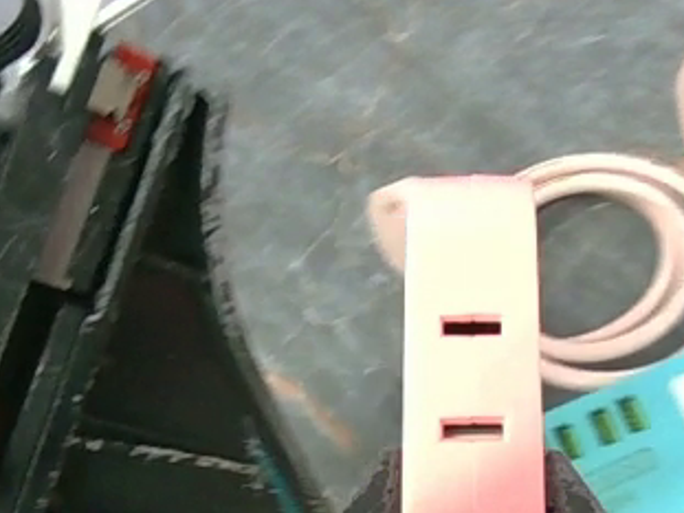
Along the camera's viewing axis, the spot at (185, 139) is 19.6 centimeters out.
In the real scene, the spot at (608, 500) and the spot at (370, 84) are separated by 23.4 centimeters, point to point.
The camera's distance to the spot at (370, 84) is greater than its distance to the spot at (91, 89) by 25.6 centimeters.
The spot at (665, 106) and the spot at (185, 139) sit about 24.0 centimeters from each other.
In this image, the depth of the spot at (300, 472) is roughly 22.3 centimeters.
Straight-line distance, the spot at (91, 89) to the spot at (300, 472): 9.5 centimeters.
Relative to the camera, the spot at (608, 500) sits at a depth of 27.4 centimeters.
